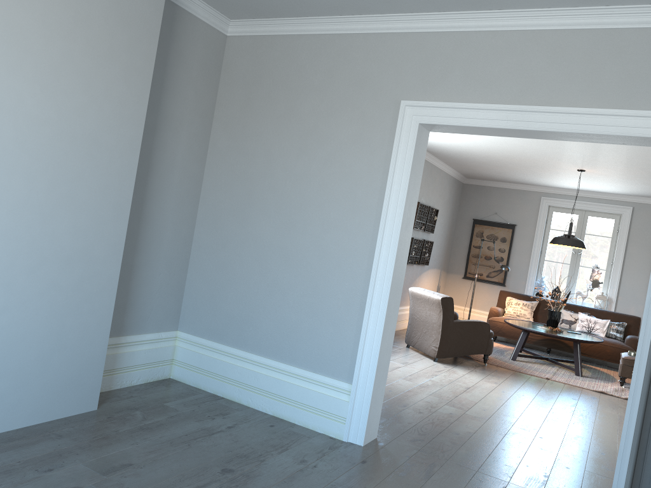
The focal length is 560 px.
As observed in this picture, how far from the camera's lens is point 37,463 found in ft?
8.65

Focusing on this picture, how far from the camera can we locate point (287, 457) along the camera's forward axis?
126 inches

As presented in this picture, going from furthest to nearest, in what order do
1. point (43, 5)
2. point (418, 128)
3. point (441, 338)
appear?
point (441, 338) → point (418, 128) → point (43, 5)

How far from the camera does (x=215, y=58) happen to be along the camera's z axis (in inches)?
167

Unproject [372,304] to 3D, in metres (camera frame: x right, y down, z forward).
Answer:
(0.30, 0.41, 3.59)

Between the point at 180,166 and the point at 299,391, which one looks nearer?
the point at 299,391

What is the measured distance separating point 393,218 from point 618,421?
11.3 ft

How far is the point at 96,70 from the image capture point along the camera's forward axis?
305 cm

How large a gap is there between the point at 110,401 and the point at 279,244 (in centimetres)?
149

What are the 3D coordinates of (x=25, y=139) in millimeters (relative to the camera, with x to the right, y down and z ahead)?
(-1468, -494, 2761)

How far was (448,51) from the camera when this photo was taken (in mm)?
3488

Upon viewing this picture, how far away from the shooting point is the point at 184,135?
4.09 metres

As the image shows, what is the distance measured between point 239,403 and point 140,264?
1.20 metres

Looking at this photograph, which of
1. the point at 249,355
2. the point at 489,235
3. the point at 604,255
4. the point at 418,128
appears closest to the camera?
the point at 418,128

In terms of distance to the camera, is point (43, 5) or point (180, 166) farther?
point (180, 166)

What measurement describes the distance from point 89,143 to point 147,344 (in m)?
1.61

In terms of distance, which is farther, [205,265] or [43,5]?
[205,265]

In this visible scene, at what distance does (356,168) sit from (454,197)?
6.92 meters

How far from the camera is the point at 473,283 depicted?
10.5m

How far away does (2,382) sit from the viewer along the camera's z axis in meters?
2.85

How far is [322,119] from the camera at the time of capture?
153 inches

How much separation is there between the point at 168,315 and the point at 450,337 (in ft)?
12.0

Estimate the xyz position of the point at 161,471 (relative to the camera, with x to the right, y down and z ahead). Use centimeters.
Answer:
(-80, 114, 277)
